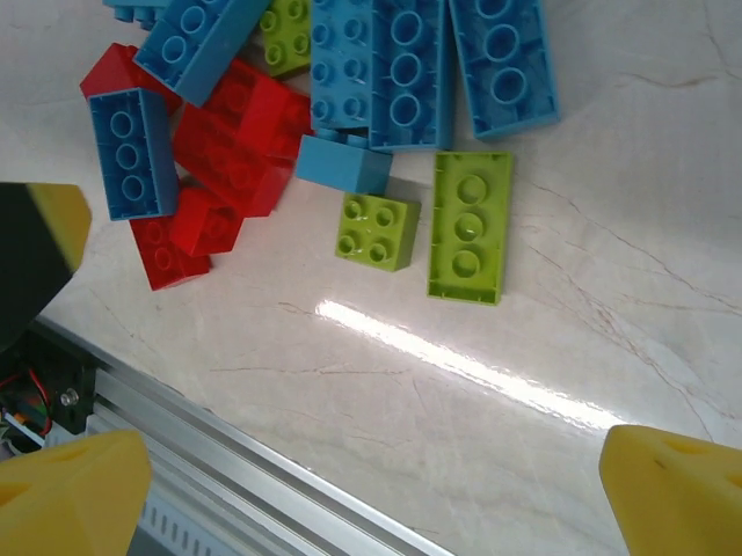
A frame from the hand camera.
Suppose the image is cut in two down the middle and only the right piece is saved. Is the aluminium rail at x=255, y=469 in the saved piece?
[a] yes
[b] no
[b] no
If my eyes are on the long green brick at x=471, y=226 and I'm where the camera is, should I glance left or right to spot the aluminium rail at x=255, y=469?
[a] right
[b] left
[b] left
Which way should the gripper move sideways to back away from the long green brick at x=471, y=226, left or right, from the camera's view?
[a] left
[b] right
[a] left
